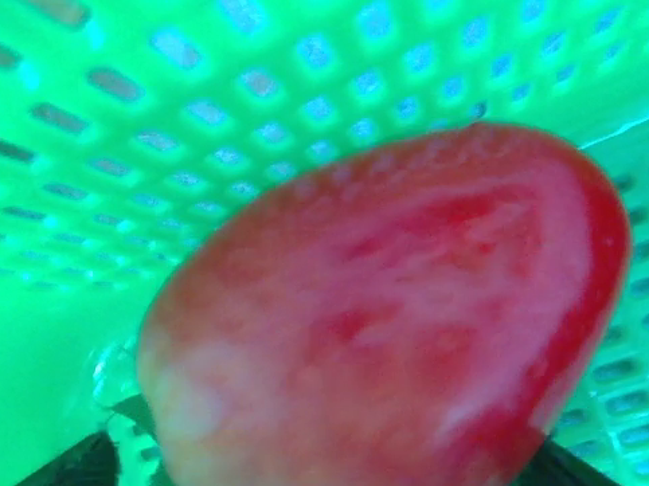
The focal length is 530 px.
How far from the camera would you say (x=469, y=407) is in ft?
0.221

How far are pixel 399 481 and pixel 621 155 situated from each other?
0.074 m

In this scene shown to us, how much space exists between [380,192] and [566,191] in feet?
0.084

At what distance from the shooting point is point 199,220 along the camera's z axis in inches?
3.60

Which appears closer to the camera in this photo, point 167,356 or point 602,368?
point 167,356

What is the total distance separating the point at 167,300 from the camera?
0.269 ft

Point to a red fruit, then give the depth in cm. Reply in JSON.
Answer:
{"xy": [378, 349], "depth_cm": 7.0}

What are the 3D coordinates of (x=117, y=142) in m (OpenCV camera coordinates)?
(-0.027, -0.013, 0.068)

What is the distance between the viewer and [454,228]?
0.072 meters

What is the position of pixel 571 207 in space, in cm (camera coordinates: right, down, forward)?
(3.4, -0.5, 7.4)

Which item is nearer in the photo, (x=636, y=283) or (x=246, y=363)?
(x=246, y=363)

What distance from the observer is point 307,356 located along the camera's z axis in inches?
2.84

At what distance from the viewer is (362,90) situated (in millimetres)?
72

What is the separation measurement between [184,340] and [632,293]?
8.3 centimetres

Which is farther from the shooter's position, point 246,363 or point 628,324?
point 628,324

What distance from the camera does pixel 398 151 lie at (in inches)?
3.21

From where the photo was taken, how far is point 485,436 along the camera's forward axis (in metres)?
0.068
